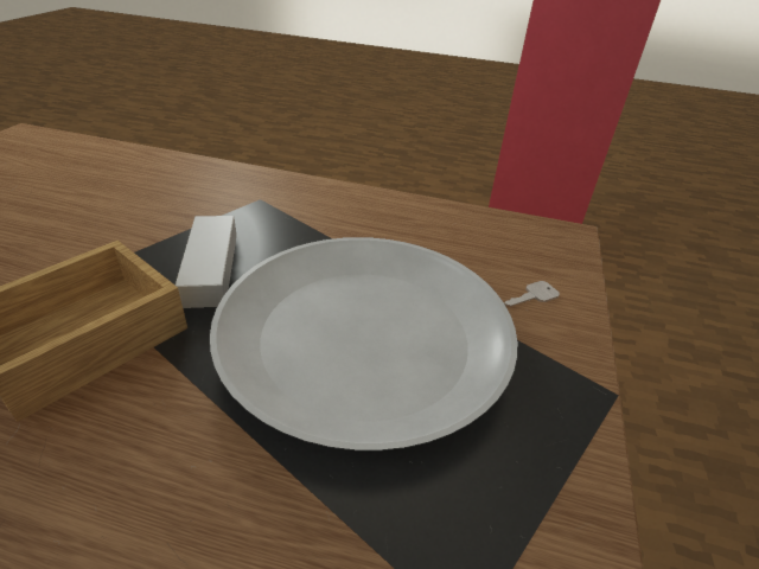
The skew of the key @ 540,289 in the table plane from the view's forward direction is 60°.
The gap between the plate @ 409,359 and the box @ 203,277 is 0.8 centimetres.
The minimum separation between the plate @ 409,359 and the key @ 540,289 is 3.0 centimetres.
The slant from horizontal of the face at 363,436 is 33°.
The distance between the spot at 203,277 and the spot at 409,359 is 19.2 centimetres.
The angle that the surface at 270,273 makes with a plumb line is 54°.
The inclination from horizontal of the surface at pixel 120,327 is 90°.
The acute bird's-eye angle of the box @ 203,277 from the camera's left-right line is 82°.
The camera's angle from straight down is 52°.
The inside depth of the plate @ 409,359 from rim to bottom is 1.9 centimetres.
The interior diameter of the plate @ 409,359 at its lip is 23.4 centimetres.
